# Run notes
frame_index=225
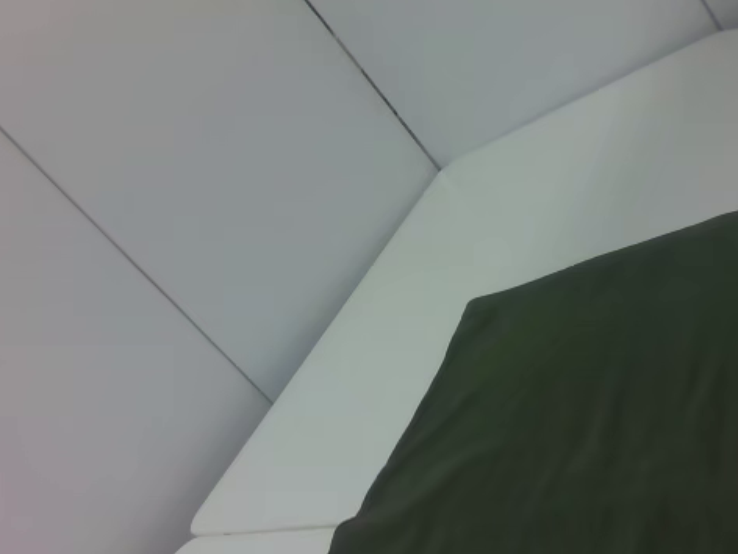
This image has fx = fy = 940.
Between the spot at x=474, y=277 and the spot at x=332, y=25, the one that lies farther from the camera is the spot at x=332, y=25.
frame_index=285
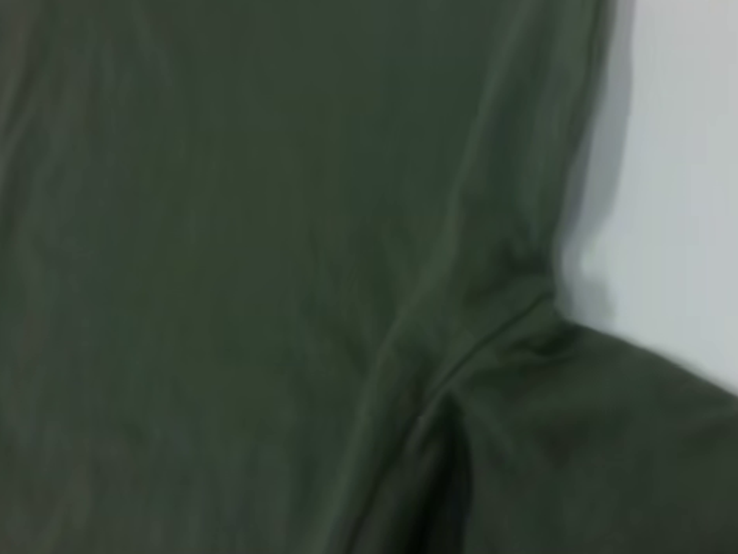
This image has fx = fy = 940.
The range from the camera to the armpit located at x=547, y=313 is 260 mm.
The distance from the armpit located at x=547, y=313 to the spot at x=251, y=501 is 103 mm.
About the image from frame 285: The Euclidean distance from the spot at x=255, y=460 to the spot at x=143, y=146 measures 139 mm.
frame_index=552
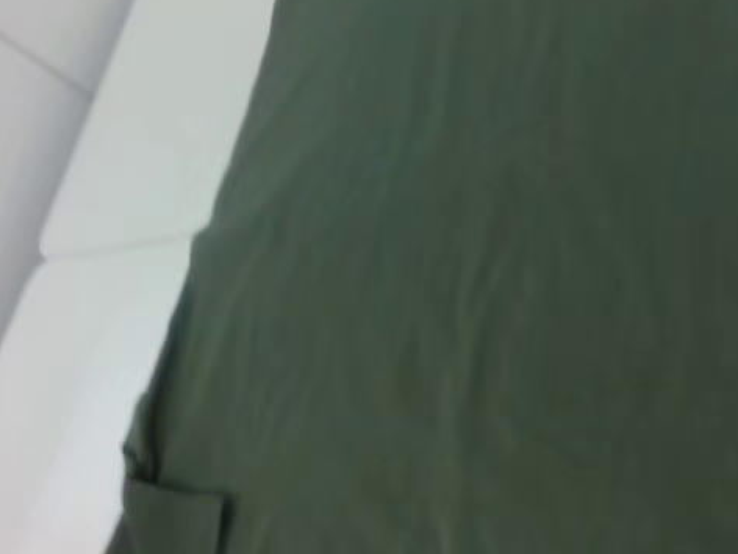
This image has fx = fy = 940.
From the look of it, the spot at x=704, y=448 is 352 mm from the camera.
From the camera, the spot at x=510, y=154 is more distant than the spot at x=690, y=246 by 97 mm.
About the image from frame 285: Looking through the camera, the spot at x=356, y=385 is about 279 mm away.
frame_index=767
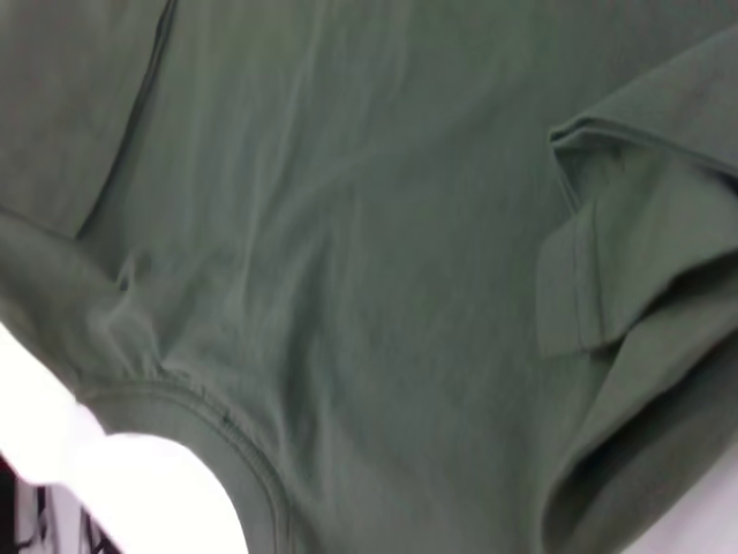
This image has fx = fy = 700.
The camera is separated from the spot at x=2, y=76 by 503 mm.
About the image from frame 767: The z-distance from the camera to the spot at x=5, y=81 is 502 mm.
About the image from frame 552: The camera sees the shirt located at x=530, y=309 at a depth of 435 mm.
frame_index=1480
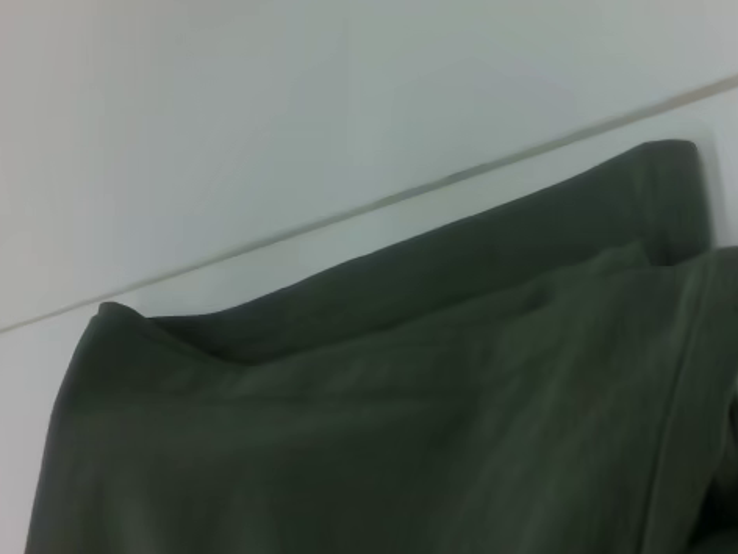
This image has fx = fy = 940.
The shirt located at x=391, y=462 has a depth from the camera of 288 mm.
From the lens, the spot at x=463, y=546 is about 264 mm away.
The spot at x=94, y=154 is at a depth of 512 mm.
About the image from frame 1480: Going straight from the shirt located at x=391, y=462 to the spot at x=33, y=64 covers 433 mm.
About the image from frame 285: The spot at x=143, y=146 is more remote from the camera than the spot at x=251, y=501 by 81 mm.
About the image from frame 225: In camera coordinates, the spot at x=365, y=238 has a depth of 1112 mm.
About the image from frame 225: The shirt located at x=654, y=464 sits 504 mm from the camera.
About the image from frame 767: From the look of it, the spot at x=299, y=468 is 312 mm from the camera.
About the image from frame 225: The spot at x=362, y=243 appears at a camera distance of 1108 mm.
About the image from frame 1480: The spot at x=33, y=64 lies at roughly 610 mm from the camera.
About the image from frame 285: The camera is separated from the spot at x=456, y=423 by 263 mm.
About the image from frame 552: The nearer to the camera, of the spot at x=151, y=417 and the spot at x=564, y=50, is the spot at x=564, y=50.
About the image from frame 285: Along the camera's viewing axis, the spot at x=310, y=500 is 272 mm out.
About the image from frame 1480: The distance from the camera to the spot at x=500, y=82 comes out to 347 mm.
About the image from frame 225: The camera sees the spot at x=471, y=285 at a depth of 855 mm.
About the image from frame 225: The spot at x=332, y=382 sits 907 mm from the camera.
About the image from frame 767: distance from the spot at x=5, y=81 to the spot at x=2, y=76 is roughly 4 mm
